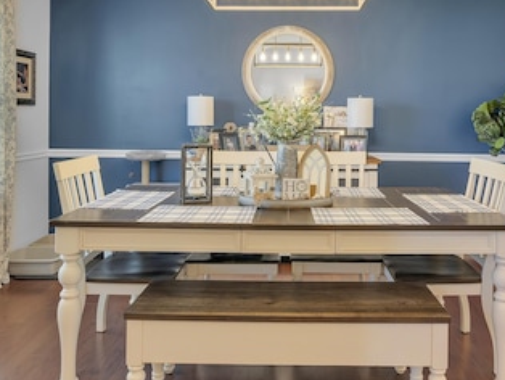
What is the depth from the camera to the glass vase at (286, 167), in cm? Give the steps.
Opposite edges: (280, 142), (280, 197)
Real size across the view ≈ 28.3 cm
Size in the image = 197 - 142 = 55 px
Focal length ≈ 510 px
Distance = focal length × real size / size in the image = 510 × 28.3 / 55 = 262.4 cm
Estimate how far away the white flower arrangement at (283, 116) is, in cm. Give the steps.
Opposite edges: (253, 116), (322, 116)
Real size across the view ≈ 35.4 cm
Size in the image = 322 - 253 = 69 px
Distance = focal length × real size / size in the image = 510 × 35.4 / 69 = 261.7 cm
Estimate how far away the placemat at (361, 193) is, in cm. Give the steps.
Opposite edges: (331, 192), (382, 193)
Real size across the view ≈ 30.5 cm
Size in the image = √((382 - 331)² + (193 - 192)²) = 51 px
Distance = focal length × real size / size in the image = 510 × 30.5 / 51 = 305.0 cm
